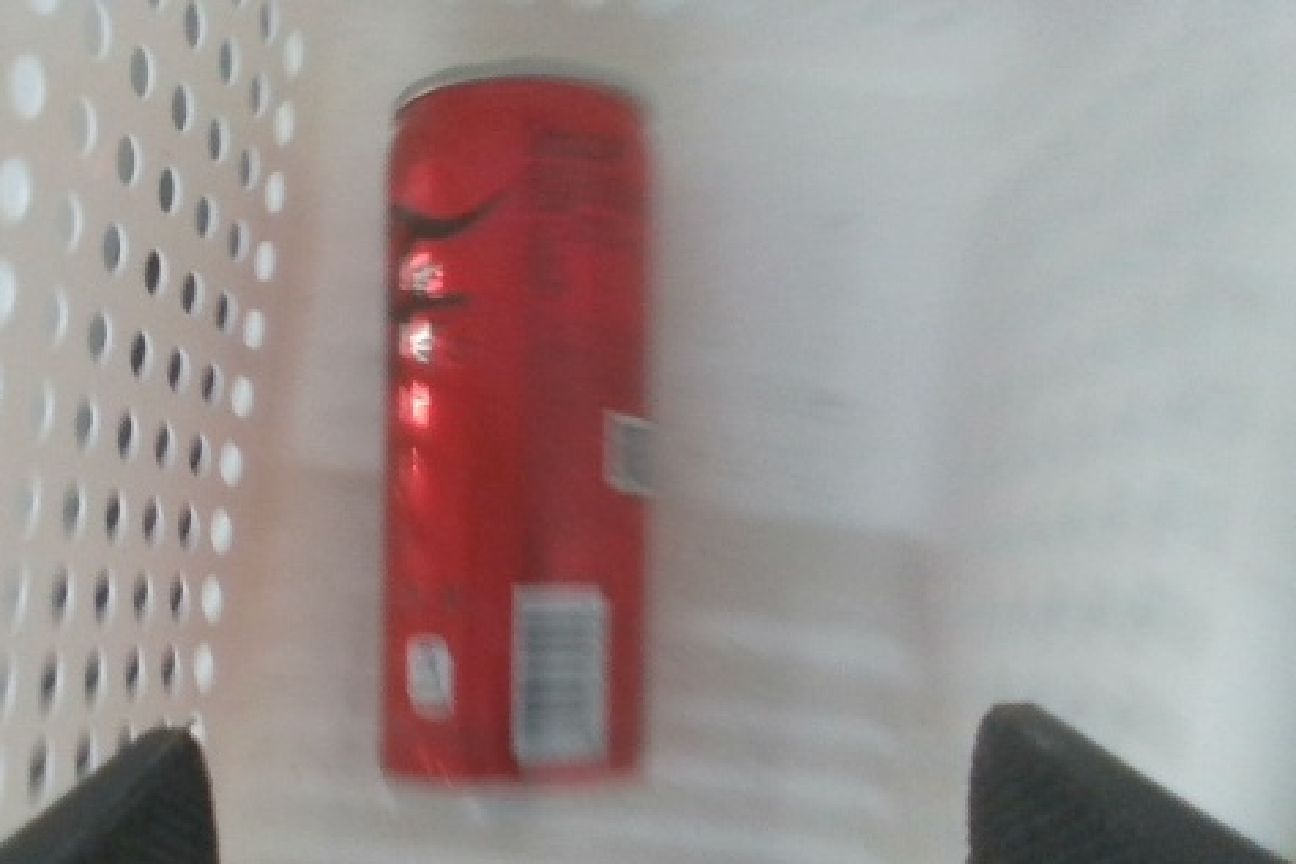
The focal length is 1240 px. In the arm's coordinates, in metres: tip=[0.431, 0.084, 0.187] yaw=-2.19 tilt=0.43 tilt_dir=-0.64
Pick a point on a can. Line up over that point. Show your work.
Can: at (515, 425)
Where the gripper would land: (573, 699)
Gap right in the image ≈ -0.009 m
Gap up in the image ≈ 0.052 m
Image right, in the arm's axes = (cos(yaw), sin(yaw)) = (cos(-2.19), sin(-2.19)) = (-0.580, -0.814)
Image up, in the arm's axes = (-sin(yaw), cos(yaw)) = (0.814, -0.580)
Move = gap right × image right + gap up × image up = -0.009 × (-0.580, -0.814) + 0.052 × (0.814, -0.580) = (0.048, -0.023) m
New position = tip + move = (0.431, 0.084) + (0.048, -0.023) = (0.479, 0.061) m
Distance to move = √(0.048² + (-0.023)²) = 0.053 m
Lined up before moving (within 0.02 m)? 0.053 ≥ 0.02, so no
